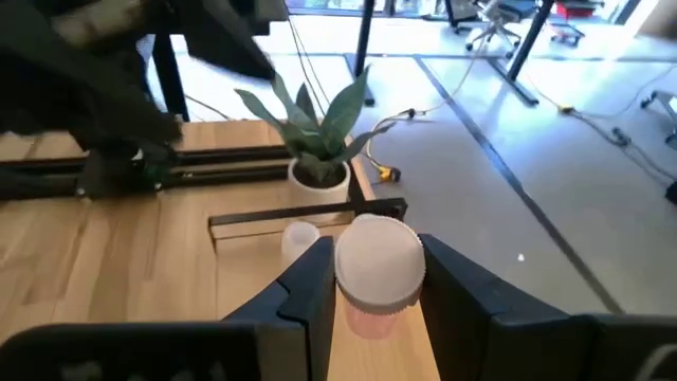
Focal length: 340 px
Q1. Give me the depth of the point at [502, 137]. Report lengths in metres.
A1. 2.420 metres

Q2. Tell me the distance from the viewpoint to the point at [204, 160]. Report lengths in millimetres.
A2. 615 millimetres

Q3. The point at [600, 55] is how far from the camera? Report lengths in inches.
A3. 147.5 inches

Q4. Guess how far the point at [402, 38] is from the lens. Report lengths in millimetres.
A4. 3453 millimetres

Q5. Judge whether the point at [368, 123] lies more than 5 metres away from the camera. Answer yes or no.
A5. no

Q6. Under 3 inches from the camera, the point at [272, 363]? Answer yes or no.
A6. yes

